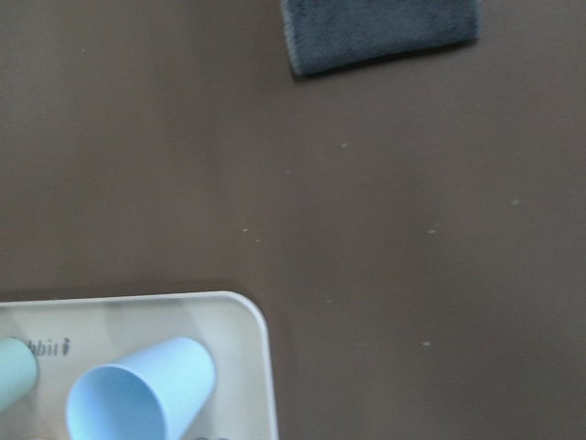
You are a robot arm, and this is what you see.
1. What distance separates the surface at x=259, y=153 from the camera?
12.3 inches
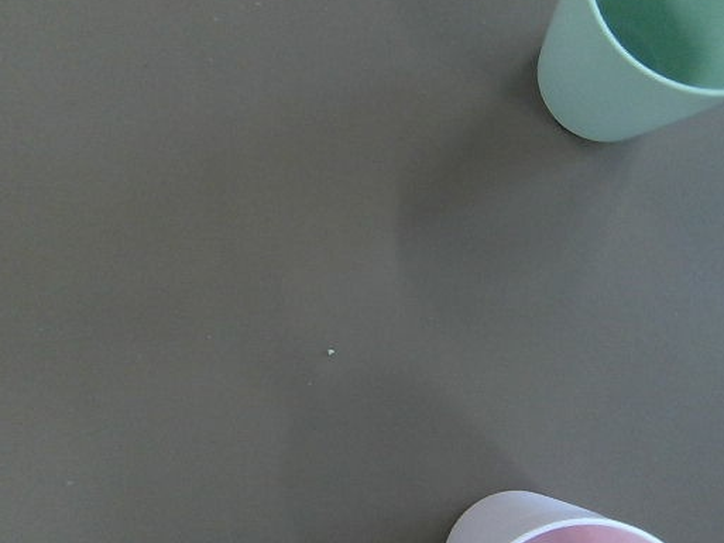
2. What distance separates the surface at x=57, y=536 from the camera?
9.1 inches
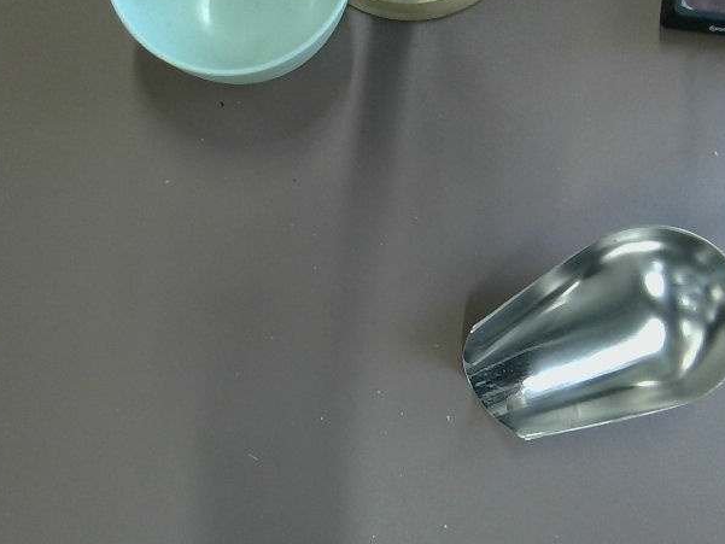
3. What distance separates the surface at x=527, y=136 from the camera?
13.2 inches
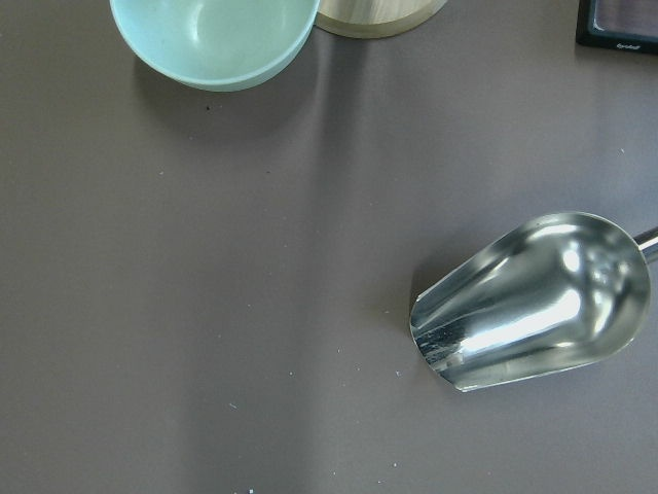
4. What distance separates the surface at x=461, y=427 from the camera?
13.0 inches
